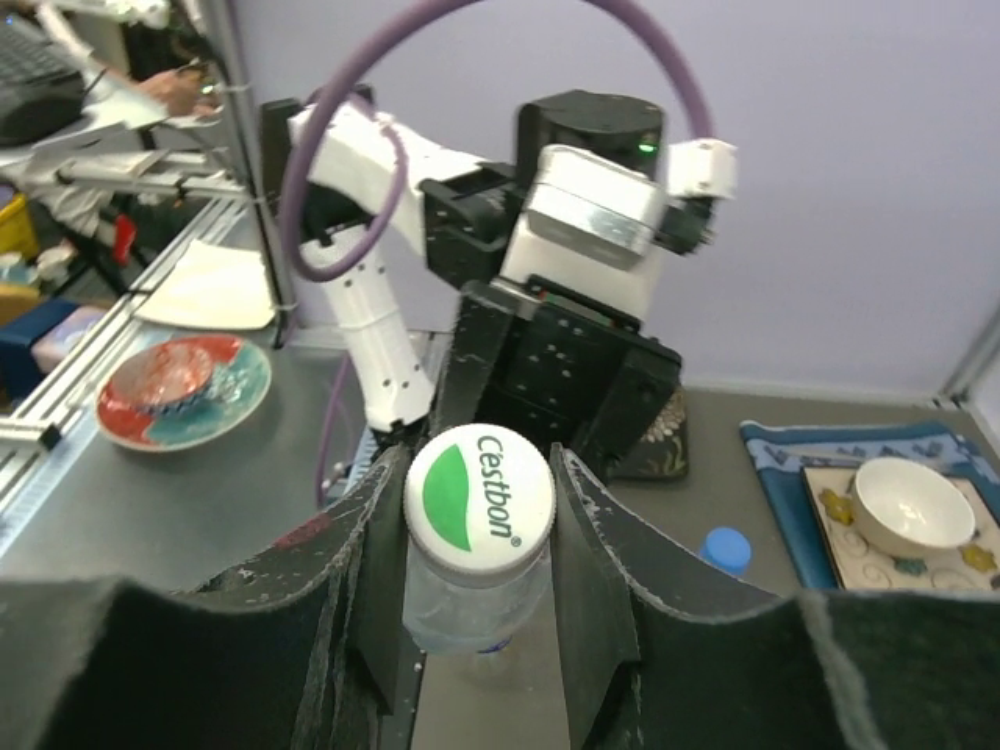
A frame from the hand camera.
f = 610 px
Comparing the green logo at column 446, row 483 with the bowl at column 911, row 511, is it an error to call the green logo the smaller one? No.
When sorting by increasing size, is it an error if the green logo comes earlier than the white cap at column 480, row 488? No.
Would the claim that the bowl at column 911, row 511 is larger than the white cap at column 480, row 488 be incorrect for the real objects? No.
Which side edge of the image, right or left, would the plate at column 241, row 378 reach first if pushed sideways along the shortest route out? Left.
